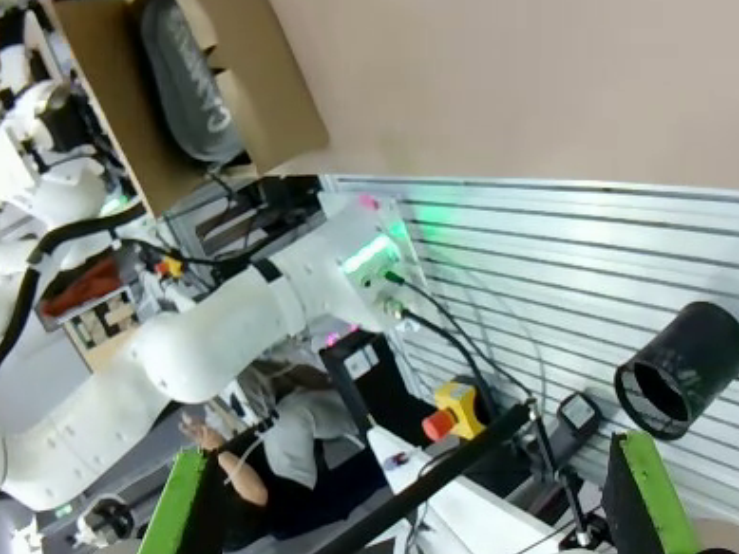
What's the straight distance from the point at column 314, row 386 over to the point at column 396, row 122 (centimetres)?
It's about 248 cm.
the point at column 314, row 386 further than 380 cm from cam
No.
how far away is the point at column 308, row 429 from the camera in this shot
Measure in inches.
The point at column 308, row 429 sits about 112 in away.
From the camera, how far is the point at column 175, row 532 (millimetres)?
The depth is 113 mm.
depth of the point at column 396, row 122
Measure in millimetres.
Looks like 568 mm.
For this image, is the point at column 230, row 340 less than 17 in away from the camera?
No.
